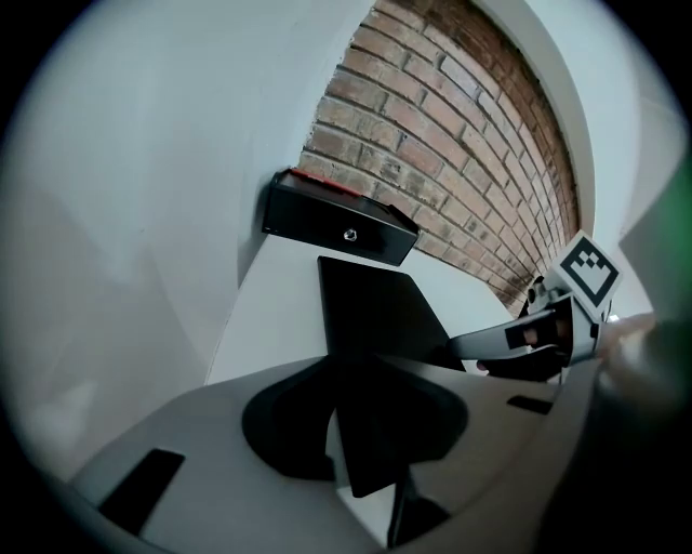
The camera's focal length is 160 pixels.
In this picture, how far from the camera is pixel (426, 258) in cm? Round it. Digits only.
43
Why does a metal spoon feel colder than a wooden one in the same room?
Metal conducts heat away from your hand faster than wood does.
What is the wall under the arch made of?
Reddish-brown bricks.
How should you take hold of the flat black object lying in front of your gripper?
Grip it gently by an edge.
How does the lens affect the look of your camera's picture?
It gives a wide, curved fisheye view with dark corners.
